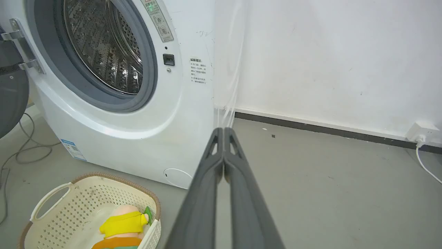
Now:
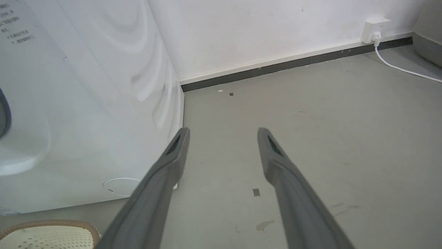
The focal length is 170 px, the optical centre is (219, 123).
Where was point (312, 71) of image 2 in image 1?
[351, 145]
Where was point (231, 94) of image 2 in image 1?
[273, 135]
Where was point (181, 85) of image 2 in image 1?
[235, 112]
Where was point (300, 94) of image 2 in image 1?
[334, 161]
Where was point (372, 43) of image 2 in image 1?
[415, 143]
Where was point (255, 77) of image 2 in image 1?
[299, 129]
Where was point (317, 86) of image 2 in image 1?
[351, 161]
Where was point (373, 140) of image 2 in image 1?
[385, 228]
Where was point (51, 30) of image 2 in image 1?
[215, 83]
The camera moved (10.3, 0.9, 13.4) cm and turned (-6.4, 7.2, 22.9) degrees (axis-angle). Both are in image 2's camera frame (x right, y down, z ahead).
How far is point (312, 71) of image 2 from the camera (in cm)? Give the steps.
Same point in image 1: (351, 145)
Lens distortion: small
Corrected for the turn = (351, 145) rotated by (6.4, -7.2, -22.9) degrees = (316, 80)
Shift in y = 80 - 71 = 9 px, too small to triangulate
Depth by eye ≈ 77.6 cm
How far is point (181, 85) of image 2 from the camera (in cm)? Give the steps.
Same point in image 1: (235, 112)
Lens distortion: small
Corrected for the turn = (235, 112) rotated by (6.4, -7.2, -22.9) degrees = (205, 92)
Shift in x = 205 - 181 = 24 px
Pixels from centre = 205 - 219 = -14 px
Depth = (focal length × move right - pixels from centre × move ahead) / shift = (170 × 10.3 - (-14) × 13.4) / 24 = (1751 - (-187.6)) / 24 = 1938.6 / 24 = 80.8 cm
